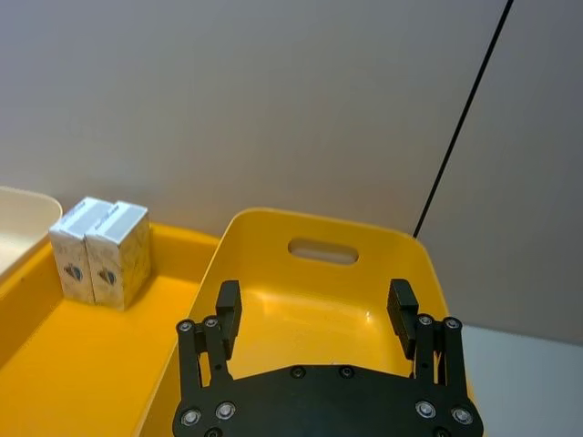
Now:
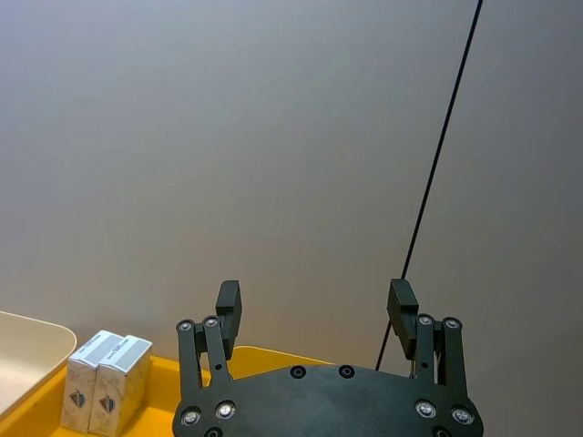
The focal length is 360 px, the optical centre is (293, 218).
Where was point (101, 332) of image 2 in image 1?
[86, 200]
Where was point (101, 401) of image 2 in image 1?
[99, 273]
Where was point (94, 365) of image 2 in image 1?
[80, 236]
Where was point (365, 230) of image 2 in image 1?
[418, 42]
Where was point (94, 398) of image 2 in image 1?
[91, 270]
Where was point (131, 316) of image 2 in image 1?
[119, 180]
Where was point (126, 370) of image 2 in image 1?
[118, 240]
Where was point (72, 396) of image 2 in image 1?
[66, 269]
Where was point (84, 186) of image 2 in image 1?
out of view
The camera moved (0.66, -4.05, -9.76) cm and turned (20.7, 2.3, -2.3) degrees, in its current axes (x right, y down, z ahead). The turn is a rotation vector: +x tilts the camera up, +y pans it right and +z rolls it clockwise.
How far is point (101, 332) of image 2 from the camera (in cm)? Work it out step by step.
Match in image 1: (86, 200)
Lens distortion: small
Corrected for the turn = (86, 200) rotated by (-20.7, -2.3, 2.3) degrees = (54, 326)
Shift in x = 54 - 101 = -47 px
Pixels from centre = 54 - 293 = -239 px
Depth = (focal length × move right - pixels from centre × move ahead) / shift = (360 × 0.66 - (-239) × (-9.76)) / (-47) = (237.6 - 2332.64) / (-47) = -2095.04 / (-47) = 44.6 cm
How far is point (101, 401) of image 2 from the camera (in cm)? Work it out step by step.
Match in image 1: (99, 273)
Lens distortion: small
Corrected for the turn = (99, 273) rotated by (-20.7, -2.3, 2.3) degrees = (47, 414)
Shift in x = 47 - 101 = -54 px
Pixels from centre = 47 - 293 = -246 px
Depth = (focal length × move right - pixels from centre × move ahead) / shift = (360 × 0.66 - (-246) × (-9.76)) / (-54) = (237.6 - 2400.96) / (-54) = -2163.36 / (-54) = 40.1 cm
